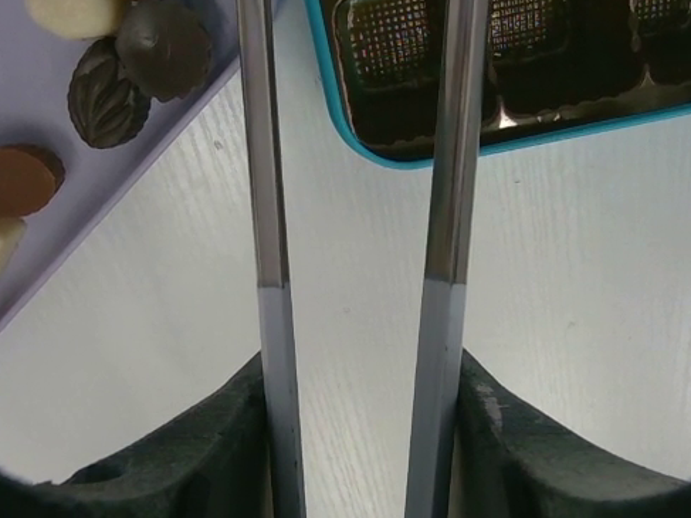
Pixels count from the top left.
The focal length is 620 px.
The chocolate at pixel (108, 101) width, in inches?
0.9 inches

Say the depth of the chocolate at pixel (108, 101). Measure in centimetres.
19.6 centimetres

